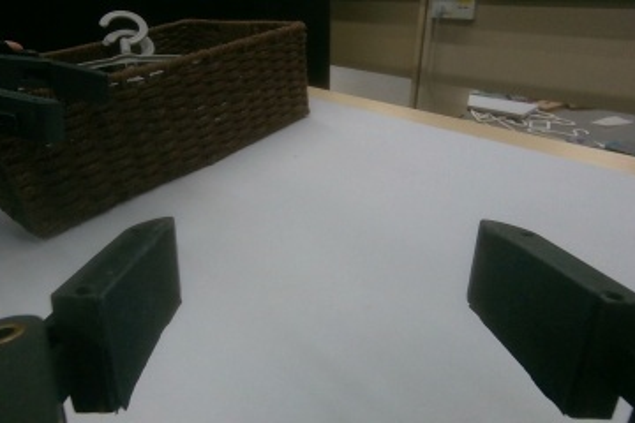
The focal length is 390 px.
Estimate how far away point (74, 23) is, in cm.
76.3
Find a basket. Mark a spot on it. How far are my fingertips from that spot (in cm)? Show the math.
Where the fingertips would meet: at (318, 234), depth ≈ 11.2 cm
Basket: at (196, 104), depth ≈ 41.0 cm
Forward = object depth - fingertip depth = 41.0 - 11.2 = 29.8 cm
Right of the fingertips ≈ -10.7 cm
Down from the fingertips ≈ -12.1 cm
Distance = √(forward² + right² + down²) = √(29.8² + (-10.7)² + (-12.1)²) = 33.9 cm
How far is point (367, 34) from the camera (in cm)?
185.1
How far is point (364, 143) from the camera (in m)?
0.465
